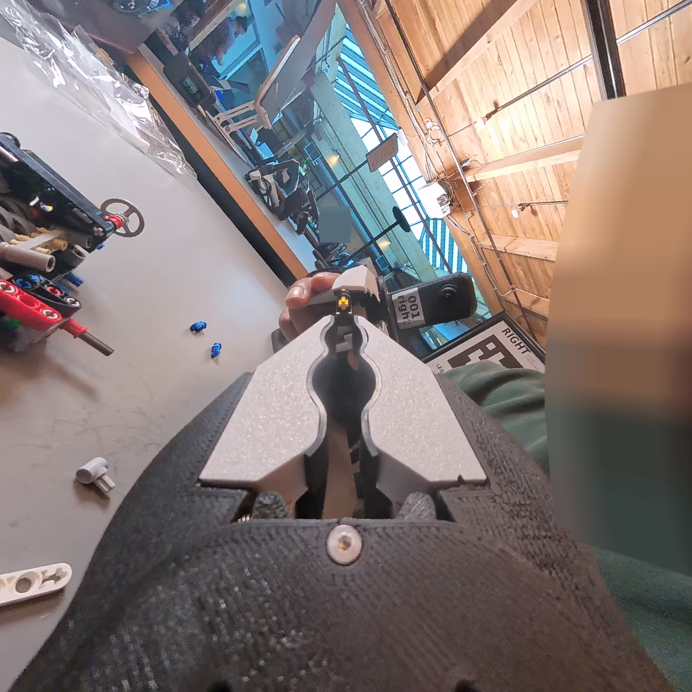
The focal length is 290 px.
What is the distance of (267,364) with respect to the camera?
0.100m

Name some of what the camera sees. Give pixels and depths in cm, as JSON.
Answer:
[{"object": "grey table", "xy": [157, 381], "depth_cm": 19.0}, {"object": "grey connector", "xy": [91, 476], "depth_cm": 12.2}, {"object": "partly built Lego vehicle", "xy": [41, 232], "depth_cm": 14.5}, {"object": "white beam", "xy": [34, 584], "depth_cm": 9.4}, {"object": "yellow axle", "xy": [342, 302], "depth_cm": 15.1}]

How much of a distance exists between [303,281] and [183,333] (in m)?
0.117

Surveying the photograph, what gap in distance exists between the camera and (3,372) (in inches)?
4.83

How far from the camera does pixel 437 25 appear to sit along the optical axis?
354.1cm

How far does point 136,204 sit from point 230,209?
0.353 meters

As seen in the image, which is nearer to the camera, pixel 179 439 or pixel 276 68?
pixel 179 439

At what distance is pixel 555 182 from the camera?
340.8 cm

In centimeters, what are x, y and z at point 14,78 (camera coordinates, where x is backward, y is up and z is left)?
(-25.7, 23.7, 29.3)

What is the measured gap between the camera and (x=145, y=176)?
0.375 meters

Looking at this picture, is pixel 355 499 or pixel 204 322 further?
pixel 355 499

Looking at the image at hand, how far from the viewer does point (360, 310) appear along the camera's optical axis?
0.840 feet

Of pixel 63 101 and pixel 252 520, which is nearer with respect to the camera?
pixel 252 520

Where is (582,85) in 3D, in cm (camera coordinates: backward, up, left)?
(-251.8, 225.5, -205.2)

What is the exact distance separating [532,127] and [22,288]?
4.501m

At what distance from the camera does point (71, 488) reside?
119mm

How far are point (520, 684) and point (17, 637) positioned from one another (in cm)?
13.8

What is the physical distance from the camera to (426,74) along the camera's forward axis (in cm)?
424.1
